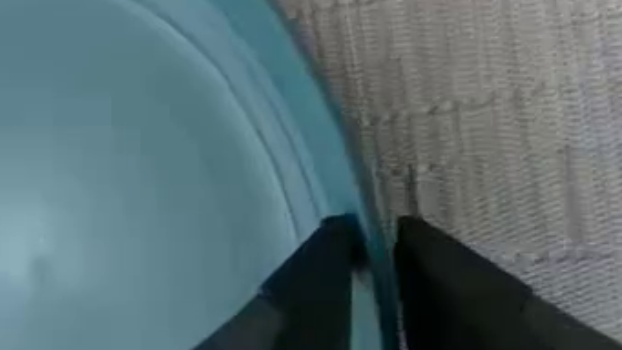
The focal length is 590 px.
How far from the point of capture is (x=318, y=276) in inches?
3.14

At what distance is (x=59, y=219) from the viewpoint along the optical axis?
5.72 inches

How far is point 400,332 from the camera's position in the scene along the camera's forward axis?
0.099 metres

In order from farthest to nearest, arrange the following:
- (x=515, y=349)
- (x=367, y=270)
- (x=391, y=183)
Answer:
(x=391, y=183)
(x=367, y=270)
(x=515, y=349)

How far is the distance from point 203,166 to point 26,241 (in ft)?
0.181

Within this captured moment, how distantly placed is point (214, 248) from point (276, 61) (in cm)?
4.5

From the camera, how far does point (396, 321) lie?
9.7 cm

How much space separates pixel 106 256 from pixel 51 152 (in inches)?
1.13

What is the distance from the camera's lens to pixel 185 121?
0.129 meters

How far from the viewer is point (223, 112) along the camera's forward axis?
124 millimetres

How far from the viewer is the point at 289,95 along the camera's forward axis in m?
0.114

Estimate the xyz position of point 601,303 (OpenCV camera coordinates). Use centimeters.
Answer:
(5.5, 2.4, 11.2)

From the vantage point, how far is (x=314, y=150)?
11.3 cm

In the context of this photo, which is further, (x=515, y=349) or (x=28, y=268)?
(x=28, y=268)

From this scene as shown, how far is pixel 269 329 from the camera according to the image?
0.216 feet

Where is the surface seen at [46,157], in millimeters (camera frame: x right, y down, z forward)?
(-64, -4, 144)

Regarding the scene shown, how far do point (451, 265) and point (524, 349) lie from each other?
0.075ft

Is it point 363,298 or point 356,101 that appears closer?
point 363,298

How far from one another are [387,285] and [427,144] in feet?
0.116

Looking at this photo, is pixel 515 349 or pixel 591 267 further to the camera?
pixel 591 267

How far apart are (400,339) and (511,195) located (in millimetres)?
38

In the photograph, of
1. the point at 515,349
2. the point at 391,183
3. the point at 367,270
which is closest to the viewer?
the point at 515,349

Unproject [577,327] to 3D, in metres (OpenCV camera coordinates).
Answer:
(0.030, 0.017, 0.067)
